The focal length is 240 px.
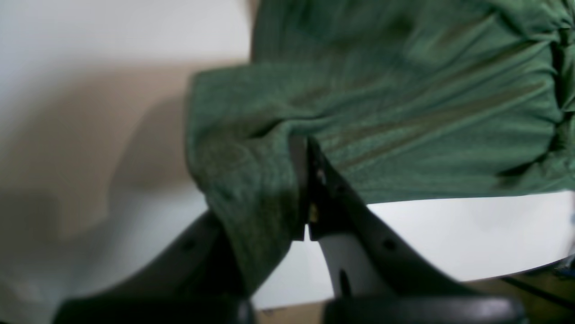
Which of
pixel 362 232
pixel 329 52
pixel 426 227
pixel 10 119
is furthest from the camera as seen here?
pixel 426 227

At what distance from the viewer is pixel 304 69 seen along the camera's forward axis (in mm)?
145

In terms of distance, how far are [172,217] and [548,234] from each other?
0.432m

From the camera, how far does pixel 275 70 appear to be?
138 mm

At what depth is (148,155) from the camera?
0.123m

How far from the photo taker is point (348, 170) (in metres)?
0.160

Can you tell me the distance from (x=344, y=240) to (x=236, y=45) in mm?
113

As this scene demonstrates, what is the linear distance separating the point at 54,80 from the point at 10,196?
0.055 meters

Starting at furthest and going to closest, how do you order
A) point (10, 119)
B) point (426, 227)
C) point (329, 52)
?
point (426, 227), point (329, 52), point (10, 119)

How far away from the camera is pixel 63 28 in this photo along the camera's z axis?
0.104 m

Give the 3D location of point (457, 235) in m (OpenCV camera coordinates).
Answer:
(0.160, 0.068, 0.234)

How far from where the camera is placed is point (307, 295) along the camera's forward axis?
0.566 feet

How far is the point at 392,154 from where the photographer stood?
6.69 inches

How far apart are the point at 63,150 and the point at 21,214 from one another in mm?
34

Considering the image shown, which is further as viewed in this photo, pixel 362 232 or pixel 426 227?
pixel 426 227

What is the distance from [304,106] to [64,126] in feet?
0.382

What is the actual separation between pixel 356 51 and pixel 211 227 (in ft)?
0.456

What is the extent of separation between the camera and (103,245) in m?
0.121

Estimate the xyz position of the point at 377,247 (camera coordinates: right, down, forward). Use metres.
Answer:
(0.022, 0.021, 0.063)

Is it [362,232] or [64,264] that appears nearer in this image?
[362,232]

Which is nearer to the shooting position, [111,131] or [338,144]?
[111,131]

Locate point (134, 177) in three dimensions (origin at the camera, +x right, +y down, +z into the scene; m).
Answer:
(-0.079, 0.007, 0.122)

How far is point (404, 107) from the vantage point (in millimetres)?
174
